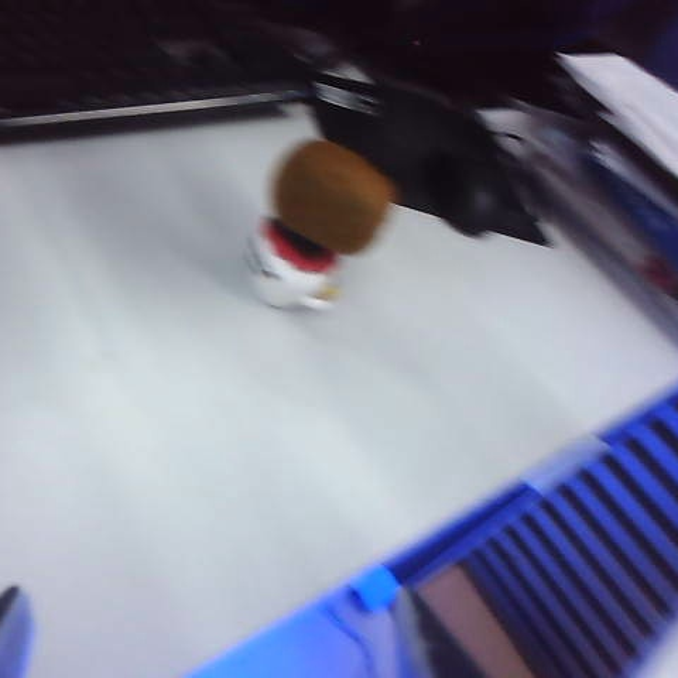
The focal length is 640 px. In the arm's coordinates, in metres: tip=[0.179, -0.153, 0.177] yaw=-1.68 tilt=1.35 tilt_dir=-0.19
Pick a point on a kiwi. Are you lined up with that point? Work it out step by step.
Kiwi: at (332, 194)
Going straight down, the gripper lands: below the picture
Gap right in the picture ≈ 0.064 m
Gap up in the picture ≈ 0.266 m
Picture right, in the arm's axes = (cos(yaw), sin(yaw)) = (cos(-1.68), sin(-1.68)) = (-0.109, -0.994)
Picture up, in the arm's axes = (-sin(yaw), cos(yaw)) = (0.994, -0.109)
Move = gap right × picture right + gap up × picture up = 0.064 × (-0.109, -0.994) + 0.266 × (0.994, -0.109) = (0.257, -0.093) m
Goal = tip + move = (0.179, -0.153) + (0.257, -0.093) = (0.436, -0.246) m
Length of the move = √(0.257² + (-0.093)²) = 0.273 m
Lined up (within 0.02 m)? 0.273 ≥ 0.02, so no
